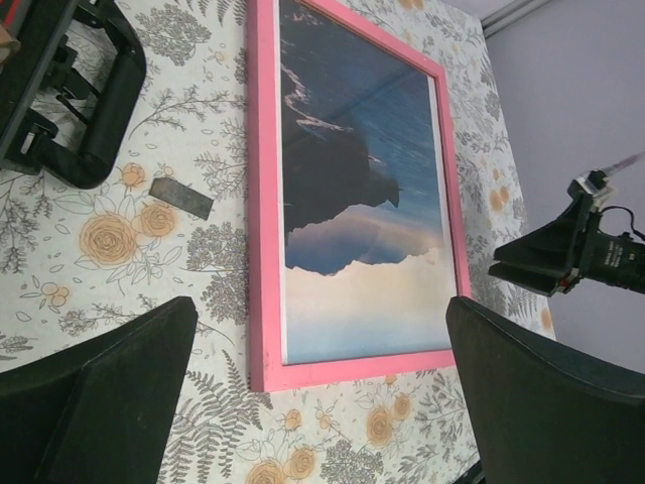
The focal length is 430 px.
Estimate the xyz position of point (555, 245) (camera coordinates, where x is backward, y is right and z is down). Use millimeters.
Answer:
(-495, 271, 4)

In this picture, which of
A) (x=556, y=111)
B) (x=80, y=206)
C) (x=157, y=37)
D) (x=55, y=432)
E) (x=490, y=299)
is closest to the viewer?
(x=55, y=432)

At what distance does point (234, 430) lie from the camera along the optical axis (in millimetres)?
355

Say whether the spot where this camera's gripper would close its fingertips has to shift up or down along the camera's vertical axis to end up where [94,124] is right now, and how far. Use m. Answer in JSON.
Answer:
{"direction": "up", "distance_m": 0.104}

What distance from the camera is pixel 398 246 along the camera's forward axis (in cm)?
52.0

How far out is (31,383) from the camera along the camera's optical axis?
7.3 centimetres

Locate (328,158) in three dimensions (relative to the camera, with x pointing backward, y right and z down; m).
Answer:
(-0.472, 0.006, -0.090)

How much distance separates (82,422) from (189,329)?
2.49 inches

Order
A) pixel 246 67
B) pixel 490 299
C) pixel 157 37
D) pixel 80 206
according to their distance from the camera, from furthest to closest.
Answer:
pixel 490 299, pixel 246 67, pixel 157 37, pixel 80 206

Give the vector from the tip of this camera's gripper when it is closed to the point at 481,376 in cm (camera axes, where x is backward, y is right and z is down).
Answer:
(3.3, 4.3, 1.6)

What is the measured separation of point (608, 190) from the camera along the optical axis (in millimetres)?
520

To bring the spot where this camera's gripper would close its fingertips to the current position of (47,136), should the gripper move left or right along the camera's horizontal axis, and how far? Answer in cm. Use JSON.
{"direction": "left", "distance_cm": 17.0}

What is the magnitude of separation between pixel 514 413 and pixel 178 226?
314mm

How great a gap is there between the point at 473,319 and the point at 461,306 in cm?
1.2

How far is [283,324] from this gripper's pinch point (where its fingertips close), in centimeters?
25.1

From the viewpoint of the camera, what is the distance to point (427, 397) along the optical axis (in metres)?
0.519

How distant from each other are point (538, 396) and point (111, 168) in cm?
31.4

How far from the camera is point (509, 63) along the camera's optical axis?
85.6 cm

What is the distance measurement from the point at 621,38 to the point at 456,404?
66.7 centimetres

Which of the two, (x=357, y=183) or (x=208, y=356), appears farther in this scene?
(x=357, y=183)

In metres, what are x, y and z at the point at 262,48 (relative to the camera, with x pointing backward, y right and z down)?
(-0.433, -0.059, -0.192)

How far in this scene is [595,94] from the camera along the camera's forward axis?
75.3 centimetres

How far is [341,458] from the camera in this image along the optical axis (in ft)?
1.373

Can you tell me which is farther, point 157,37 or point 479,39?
point 479,39

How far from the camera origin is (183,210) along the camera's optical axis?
36.5cm

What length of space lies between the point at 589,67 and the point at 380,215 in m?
0.551

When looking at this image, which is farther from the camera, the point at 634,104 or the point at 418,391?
the point at 634,104
